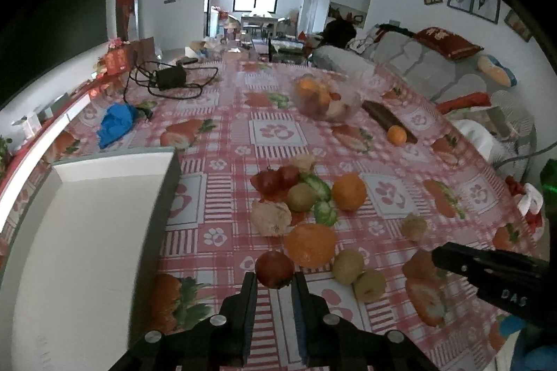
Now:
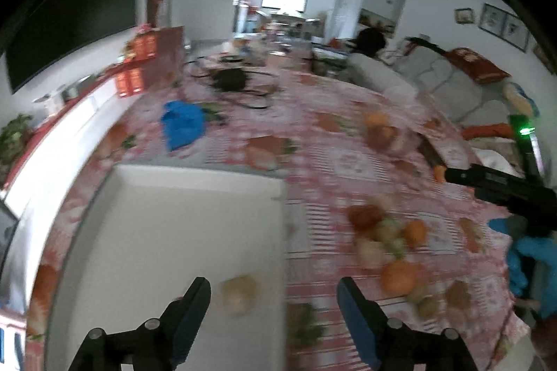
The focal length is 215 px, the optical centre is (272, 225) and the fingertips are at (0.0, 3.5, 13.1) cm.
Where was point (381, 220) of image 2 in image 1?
[300, 183]
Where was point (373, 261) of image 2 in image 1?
[268, 225]
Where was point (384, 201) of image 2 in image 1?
[311, 164]
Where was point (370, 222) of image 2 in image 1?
[276, 184]
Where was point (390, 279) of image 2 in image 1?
[296, 249]
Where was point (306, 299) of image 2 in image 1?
[188, 273]
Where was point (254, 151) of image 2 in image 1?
[169, 136]
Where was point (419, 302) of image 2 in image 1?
[355, 279]
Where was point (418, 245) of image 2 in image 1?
[354, 208]
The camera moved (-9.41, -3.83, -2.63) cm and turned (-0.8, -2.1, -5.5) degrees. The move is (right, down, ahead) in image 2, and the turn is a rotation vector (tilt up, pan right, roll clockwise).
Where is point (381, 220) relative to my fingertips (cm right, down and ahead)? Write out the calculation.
Match in image 1: (300, 183)
Lens distortion: too large to triangulate
Depth ≈ 23.5 cm
Right of the camera ≈ 13.0 cm
Down from the camera ≈ -0.5 cm
From the fingertips = (right, down, depth) − fingertips = (13.0, -0.5, 23.5) − (0.0, 3.5, 13.1) = (13.0, -4.0, 10.4) cm
Between the fingers? no
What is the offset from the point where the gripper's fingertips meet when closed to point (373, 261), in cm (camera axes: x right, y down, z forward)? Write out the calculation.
Match in image 1: (268, 225)
Lens distortion: too large to triangulate
Depth ≈ 19.3 cm
Right of the camera ≈ 10.0 cm
Down from the camera ≈ 3.6 cm
From the fingertips = (right, down, depth) − fingertips = (10.0, 3.6, 19.3) − (0.0, 3.5, 13.1) = (10.0, 0.1, 6.2) cm
Between the fingers? no
